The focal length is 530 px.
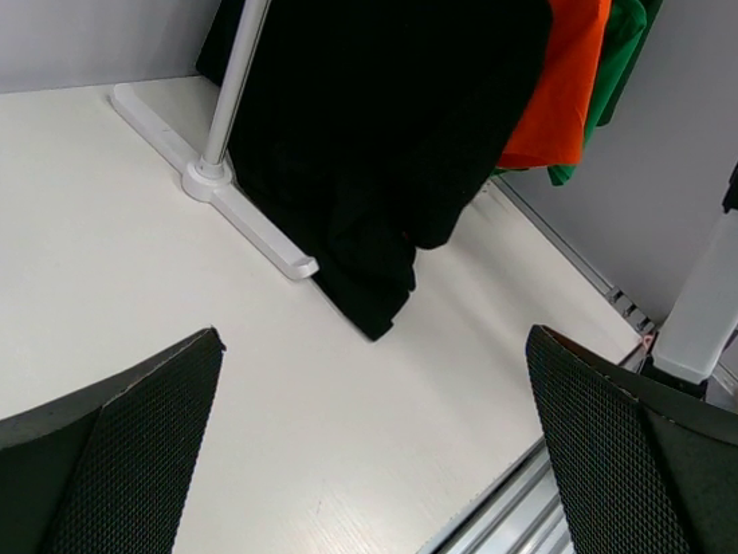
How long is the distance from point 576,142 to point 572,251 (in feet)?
1.092

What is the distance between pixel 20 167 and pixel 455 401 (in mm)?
561

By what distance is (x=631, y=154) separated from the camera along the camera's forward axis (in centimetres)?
81.6

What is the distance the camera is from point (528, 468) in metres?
0.585

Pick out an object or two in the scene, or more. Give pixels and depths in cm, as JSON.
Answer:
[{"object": "black t-shirt", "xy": [373, 112], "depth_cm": 62.8}]

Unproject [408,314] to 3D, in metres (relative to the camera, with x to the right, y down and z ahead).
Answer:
(0.050, 0.047, 0.660)

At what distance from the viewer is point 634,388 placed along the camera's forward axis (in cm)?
9.6

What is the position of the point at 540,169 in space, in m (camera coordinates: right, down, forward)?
(0.308, -0.193, 0.936)

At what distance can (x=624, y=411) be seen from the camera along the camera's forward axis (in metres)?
0.091

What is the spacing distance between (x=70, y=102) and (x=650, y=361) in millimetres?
765

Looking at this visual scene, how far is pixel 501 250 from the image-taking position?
31.71 inches

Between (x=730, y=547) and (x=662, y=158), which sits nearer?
(x=730, y=547)

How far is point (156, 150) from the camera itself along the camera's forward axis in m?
0.676

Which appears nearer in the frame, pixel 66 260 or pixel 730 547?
pixel 730 547

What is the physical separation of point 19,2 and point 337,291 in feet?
1.608

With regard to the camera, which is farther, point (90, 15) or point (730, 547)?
point (90, 15)

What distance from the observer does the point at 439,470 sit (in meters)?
0.546

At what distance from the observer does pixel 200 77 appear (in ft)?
2.586
